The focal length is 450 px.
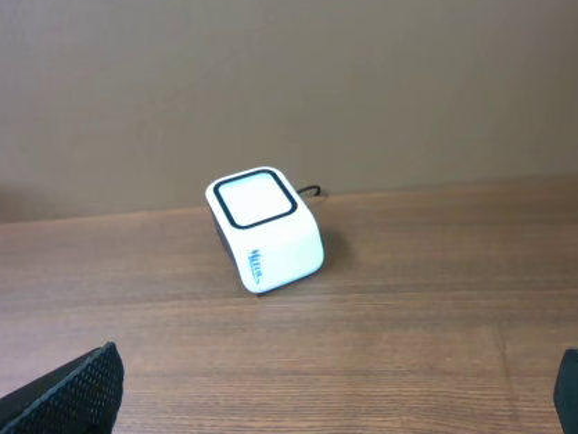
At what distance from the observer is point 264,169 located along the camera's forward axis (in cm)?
51.8

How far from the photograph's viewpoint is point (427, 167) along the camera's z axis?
0.599 meters

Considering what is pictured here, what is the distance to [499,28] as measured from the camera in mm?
498

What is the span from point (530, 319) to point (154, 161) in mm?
531

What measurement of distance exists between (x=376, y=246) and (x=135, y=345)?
0.851 feet

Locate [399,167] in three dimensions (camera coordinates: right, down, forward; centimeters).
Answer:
(15.4, -6.9, 60.7)

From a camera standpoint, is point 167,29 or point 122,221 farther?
point 122,221

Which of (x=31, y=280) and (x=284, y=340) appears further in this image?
(x=31, y=280)

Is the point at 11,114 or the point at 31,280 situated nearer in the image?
the point at 31,280

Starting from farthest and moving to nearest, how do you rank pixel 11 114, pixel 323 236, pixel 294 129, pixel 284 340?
pixel 11 114
pixel 294 129
pixel 323 236
pixel 284 340

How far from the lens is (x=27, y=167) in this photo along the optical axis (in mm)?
716

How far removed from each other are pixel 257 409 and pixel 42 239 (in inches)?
19.56

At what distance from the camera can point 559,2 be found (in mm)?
472

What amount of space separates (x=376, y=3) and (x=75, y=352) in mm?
482

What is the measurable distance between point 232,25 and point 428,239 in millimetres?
352

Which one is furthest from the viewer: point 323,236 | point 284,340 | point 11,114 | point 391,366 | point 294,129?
point 11,114

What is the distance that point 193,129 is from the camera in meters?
0.636

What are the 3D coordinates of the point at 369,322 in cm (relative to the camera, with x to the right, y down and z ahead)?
(7.1, 9.1, 38.7)

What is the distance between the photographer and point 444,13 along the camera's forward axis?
1.648 ft

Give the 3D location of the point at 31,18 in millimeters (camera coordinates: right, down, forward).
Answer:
(-327, -254, 604)

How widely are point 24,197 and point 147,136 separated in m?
0.245

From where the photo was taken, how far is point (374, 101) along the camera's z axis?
0.569m

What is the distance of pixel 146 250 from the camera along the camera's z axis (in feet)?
1.949
